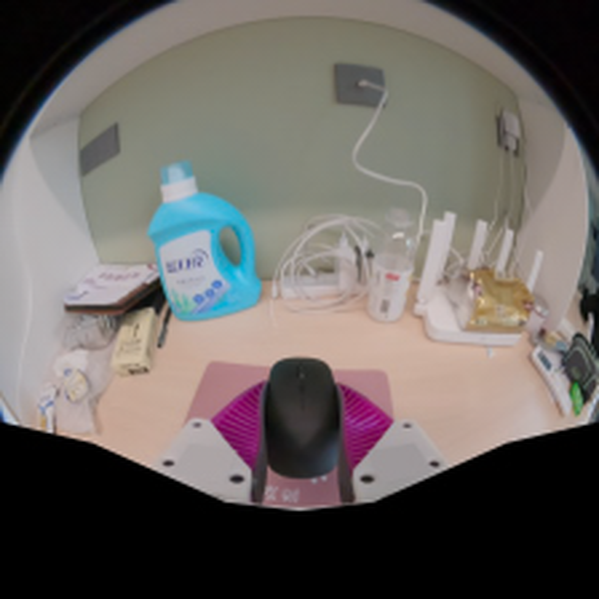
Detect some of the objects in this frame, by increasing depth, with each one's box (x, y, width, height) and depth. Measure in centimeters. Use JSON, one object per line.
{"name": "pink mouse pad", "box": [185, 361, 208, 147], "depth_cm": 30.5}
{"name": "clear plastic bottle", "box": [369, 209, 45, 112], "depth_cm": 31.6}
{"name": "beige small box", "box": [112, 308, 46, 66], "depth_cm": 32.9}
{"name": "white wifi router", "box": [414, 211, 129, 137], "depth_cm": 35.8}
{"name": "blue detergent bottle", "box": [147, 160, 115, 161], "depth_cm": 36.7}
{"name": "white power strip", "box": [281, 273, 59, 27], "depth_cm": 44.1}
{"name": "white cable", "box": [273, 214, 107, 99], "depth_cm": 46.9}

